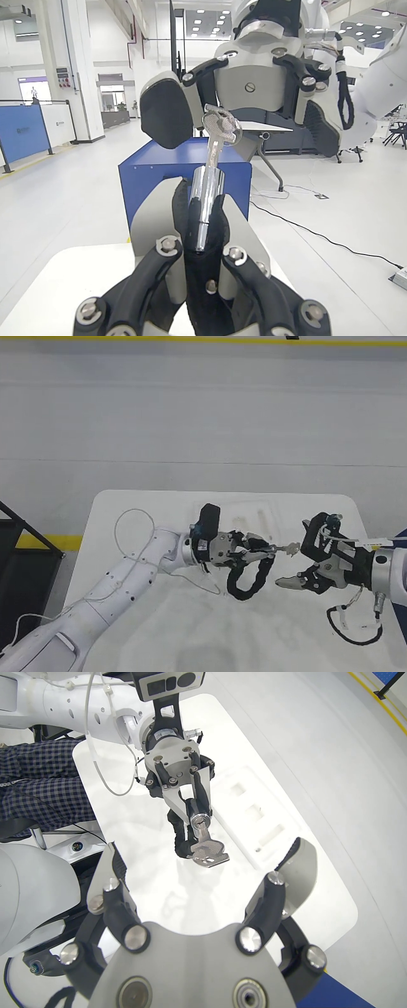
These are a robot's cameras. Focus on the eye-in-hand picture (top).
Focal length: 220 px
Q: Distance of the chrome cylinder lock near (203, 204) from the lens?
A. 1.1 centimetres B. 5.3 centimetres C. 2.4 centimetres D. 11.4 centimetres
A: D.
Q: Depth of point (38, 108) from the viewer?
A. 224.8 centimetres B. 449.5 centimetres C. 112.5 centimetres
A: B.
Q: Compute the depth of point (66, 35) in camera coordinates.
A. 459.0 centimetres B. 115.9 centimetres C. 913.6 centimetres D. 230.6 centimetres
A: A.
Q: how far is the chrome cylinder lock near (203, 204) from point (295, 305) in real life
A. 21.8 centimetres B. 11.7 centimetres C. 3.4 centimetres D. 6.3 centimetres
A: D.
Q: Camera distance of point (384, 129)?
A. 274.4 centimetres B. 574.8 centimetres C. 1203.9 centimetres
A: B.
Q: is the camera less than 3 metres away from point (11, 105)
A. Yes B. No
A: B.
